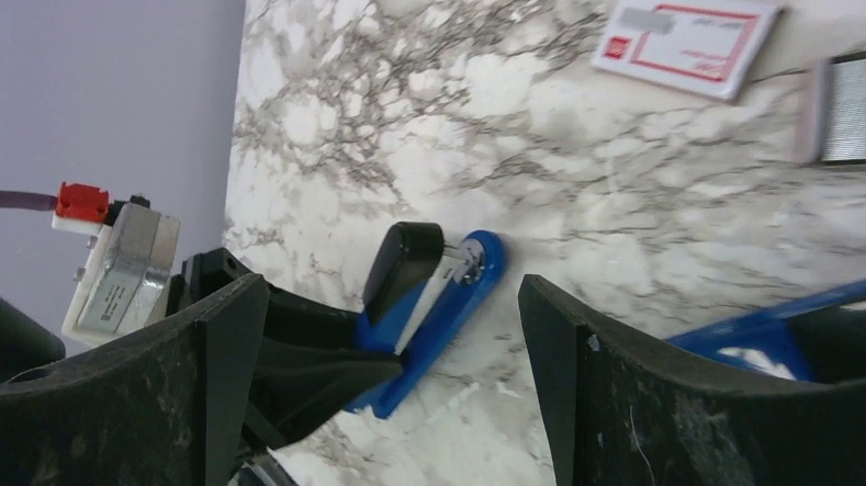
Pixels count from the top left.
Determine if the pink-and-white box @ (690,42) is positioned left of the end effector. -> no
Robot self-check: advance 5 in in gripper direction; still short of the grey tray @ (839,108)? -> no
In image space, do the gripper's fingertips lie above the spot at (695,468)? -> yes
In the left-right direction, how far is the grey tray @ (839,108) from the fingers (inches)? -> 6.1 in right
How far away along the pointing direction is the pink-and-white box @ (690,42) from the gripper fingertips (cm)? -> roughly 10.9 cm
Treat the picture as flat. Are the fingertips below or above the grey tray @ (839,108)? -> below
